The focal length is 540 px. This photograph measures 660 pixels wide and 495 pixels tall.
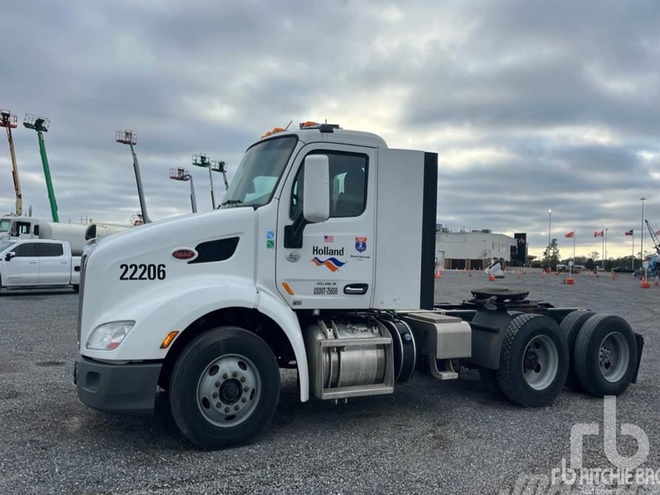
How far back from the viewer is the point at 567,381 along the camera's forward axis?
288 inches

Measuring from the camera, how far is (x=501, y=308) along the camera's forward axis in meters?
6.98

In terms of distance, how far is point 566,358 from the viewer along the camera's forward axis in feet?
22.1

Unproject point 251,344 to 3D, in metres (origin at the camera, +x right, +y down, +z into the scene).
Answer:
(-0.74, 0.91, 5.09)

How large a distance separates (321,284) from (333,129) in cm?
168

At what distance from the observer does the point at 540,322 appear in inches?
260

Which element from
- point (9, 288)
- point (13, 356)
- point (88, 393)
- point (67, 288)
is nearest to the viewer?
point (88, 393)

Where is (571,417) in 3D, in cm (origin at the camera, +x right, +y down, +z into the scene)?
(276, 195, 617)

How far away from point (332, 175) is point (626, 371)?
4847 mm

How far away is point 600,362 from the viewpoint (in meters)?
7.21

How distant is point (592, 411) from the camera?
6.40 metres

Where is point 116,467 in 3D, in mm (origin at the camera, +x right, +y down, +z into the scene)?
(-1786, 1847, 4557)

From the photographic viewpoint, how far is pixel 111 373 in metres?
4.66

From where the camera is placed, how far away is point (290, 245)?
17.9ft

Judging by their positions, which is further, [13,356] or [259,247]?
[13,356]

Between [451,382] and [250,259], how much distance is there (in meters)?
3.92

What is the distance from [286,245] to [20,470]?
2.96 m

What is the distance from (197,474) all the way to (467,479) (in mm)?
2212

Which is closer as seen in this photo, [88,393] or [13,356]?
[88,393]

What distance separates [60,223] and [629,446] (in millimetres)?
28769

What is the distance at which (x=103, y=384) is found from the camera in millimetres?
4663

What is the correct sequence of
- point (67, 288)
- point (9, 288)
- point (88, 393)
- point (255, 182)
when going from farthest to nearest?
1. point (67, 288)
2. point (9, 288)
3. point (255, 182)
4. point (88, 393)

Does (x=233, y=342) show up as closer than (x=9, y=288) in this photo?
Yes
